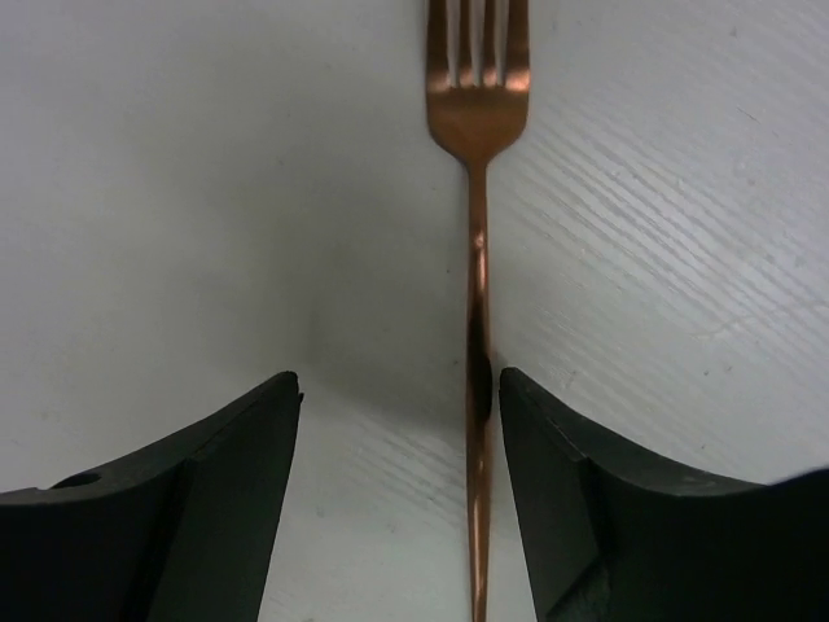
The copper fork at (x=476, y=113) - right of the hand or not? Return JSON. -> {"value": true}
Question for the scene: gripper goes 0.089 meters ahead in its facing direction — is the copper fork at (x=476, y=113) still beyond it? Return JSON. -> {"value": false}
